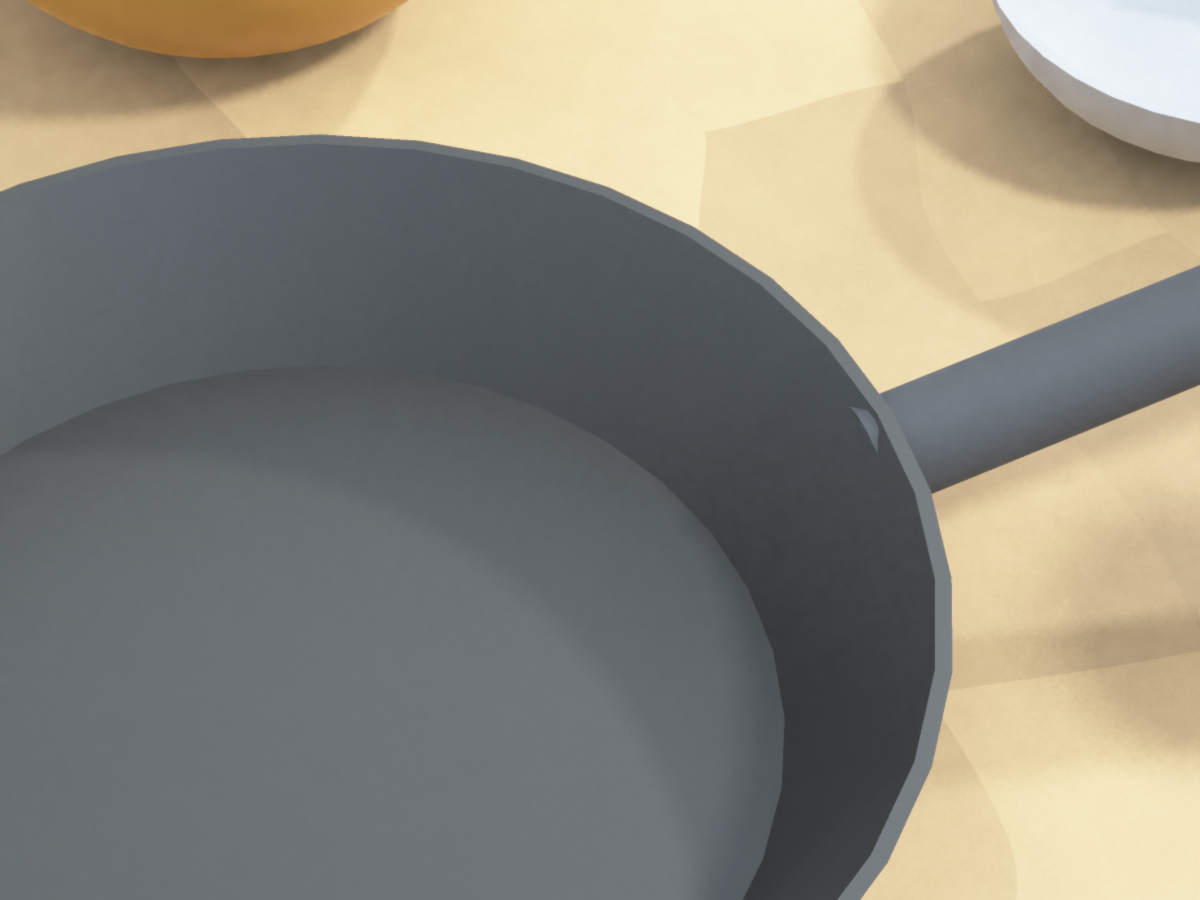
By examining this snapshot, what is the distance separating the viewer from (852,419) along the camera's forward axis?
49.0 centimetres

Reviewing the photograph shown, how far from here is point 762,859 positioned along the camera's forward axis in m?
0.466

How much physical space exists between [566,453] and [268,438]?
6.2 cm

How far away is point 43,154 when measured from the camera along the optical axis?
0.602 metres

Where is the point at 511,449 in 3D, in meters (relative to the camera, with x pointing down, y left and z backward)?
(0.000, 0.018, -0.534)

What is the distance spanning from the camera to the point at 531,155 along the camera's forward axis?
60.3cm

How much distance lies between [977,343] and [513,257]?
105 millimetres

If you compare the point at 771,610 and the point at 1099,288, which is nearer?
the point at 771,610

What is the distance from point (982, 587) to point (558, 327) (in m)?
0.102

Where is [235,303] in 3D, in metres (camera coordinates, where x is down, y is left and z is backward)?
(-0.031, 0.077, -0.544)

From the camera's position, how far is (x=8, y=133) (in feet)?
1.991

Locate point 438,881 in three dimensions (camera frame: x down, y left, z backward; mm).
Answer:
(77, 29, -462)

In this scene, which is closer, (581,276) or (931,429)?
(931,429)

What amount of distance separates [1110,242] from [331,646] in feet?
0.677

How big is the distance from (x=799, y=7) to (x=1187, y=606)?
0.667 ft

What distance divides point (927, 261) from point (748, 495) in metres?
0.096

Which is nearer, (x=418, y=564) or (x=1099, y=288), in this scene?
(x=418, y=564)

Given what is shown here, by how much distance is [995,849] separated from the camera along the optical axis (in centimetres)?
47.3

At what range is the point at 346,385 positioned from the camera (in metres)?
0.546

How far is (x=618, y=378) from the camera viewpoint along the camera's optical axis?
0.532m

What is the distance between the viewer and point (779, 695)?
49.1 cm

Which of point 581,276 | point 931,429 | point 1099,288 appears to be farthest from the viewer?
point 1099,288

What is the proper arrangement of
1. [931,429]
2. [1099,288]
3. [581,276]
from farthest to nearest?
[1099,288] → [581,276] → [931,429]
